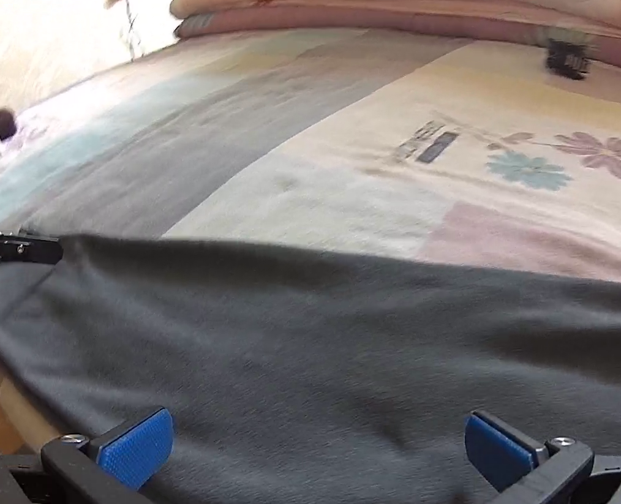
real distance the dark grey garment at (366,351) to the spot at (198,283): 109 mm.
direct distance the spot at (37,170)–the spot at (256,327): 471 mm.
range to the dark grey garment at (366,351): 195 mm.
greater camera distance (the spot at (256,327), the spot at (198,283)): The spot at (198,283).
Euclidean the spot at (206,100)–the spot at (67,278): 390 mm.
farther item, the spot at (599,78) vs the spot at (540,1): The spot at (540,1).
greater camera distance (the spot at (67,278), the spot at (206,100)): The spot at (206,100).
